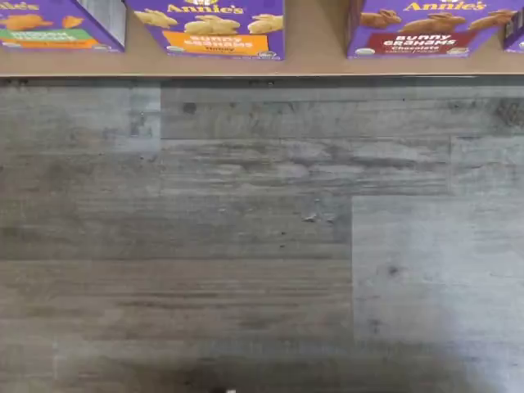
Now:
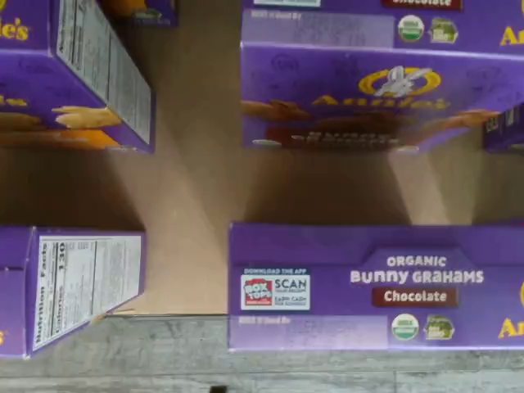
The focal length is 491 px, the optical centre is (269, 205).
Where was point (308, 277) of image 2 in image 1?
out of view
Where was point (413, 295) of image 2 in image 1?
out of view
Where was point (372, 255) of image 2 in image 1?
out of view
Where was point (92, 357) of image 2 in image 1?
[240, 125]
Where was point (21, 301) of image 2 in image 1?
out of view
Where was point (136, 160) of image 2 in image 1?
out of view
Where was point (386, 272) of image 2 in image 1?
out of view
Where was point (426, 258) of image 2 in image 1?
out of view
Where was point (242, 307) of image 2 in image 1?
out of view
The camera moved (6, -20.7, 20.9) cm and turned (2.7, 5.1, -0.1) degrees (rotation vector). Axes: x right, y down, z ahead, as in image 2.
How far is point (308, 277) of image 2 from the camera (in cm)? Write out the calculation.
Same point in image 1: out of view, so can't triangulate
Depth ≈ 17.7 cm
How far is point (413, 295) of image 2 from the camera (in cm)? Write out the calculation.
Same point in image 1: out of view, so can't triangulate
Depth ≈ 17.7 cm
